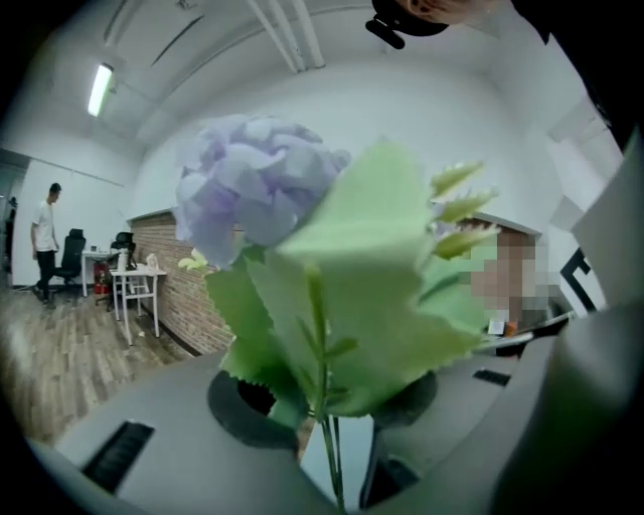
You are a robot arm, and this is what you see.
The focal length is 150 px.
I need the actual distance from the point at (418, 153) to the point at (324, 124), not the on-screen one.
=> approx 581 millimeters
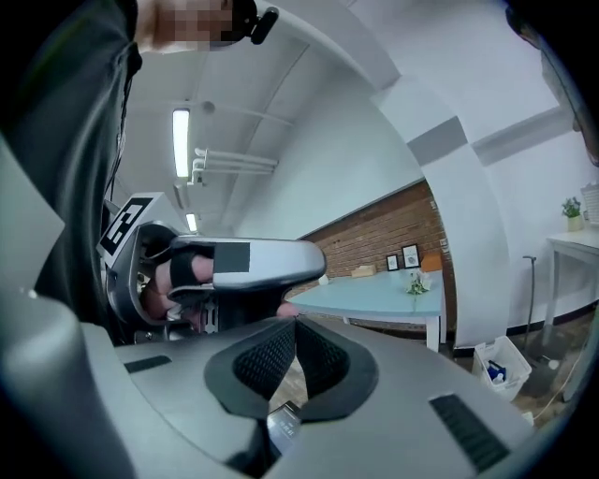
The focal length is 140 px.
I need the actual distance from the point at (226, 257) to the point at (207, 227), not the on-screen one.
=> approx 5435 millimeters
